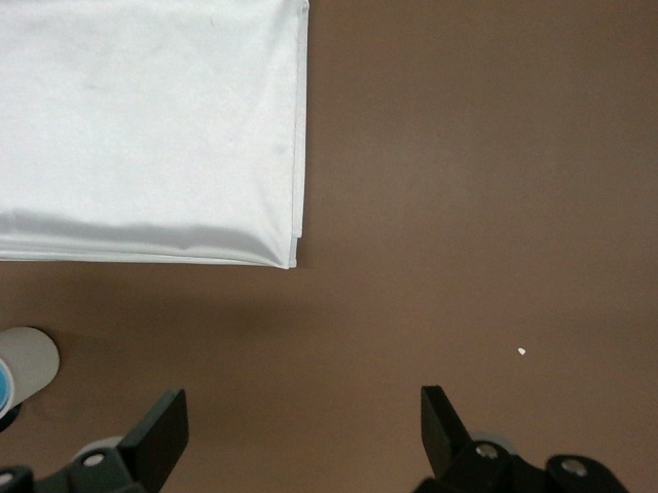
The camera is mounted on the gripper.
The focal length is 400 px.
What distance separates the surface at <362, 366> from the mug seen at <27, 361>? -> 400 millimetres
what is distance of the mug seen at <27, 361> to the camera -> 459 millimetres
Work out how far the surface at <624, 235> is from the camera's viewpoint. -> 504 millimetres
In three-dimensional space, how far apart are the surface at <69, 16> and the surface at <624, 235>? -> 738 millimetres
